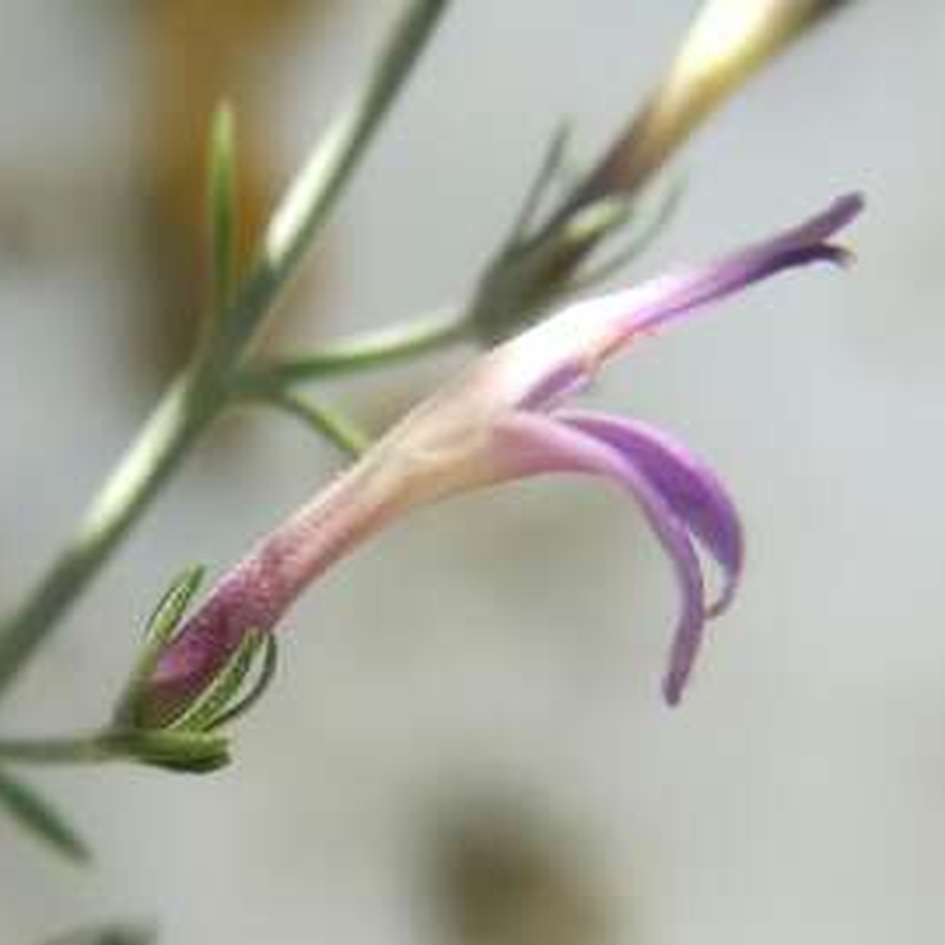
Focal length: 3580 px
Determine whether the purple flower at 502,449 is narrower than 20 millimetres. Yes
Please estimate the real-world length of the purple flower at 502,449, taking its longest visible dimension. Roughly 16 millimetres.
